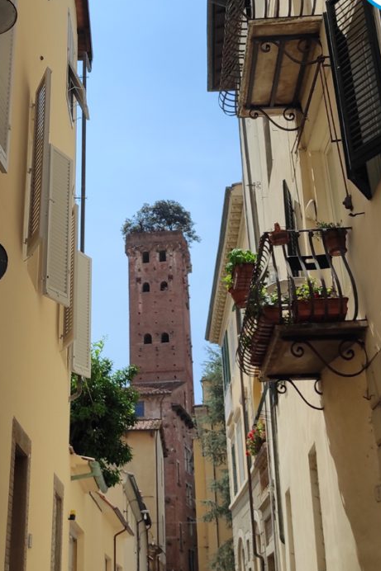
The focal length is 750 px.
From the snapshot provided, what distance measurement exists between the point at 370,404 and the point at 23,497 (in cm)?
367

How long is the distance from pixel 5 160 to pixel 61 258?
8.67 ft

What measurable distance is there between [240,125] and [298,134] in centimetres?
835

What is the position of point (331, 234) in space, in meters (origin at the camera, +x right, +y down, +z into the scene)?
(1.29, -0.46, 6.92)

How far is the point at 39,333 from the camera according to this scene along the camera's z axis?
8.62 meters

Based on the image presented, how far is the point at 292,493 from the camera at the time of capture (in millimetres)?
10588

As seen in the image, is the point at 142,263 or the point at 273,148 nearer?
the point at 273,148

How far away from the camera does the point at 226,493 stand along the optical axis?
35.4m

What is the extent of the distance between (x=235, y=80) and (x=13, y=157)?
3.48 meters

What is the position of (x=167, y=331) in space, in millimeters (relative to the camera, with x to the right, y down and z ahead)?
(-2015, 4001, 65099)

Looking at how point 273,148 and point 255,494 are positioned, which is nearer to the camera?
point 273,148

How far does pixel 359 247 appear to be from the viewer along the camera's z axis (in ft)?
21.7

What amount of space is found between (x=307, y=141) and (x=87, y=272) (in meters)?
4.62

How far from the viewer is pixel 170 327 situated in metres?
65.1

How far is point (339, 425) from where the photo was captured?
23.0 feet

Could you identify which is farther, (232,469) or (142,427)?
(142,427)

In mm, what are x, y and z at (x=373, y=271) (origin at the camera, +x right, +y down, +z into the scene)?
(1500, -115, 6202)

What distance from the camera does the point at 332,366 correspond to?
278 inches

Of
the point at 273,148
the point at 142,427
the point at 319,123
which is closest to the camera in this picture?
the point at 319,123

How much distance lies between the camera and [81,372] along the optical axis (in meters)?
11.5

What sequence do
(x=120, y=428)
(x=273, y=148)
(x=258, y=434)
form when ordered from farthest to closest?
(x=120, y=428), (x=258, y=434), (x=273, y=148)

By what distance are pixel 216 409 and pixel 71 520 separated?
2017cm

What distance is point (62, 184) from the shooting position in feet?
28.8
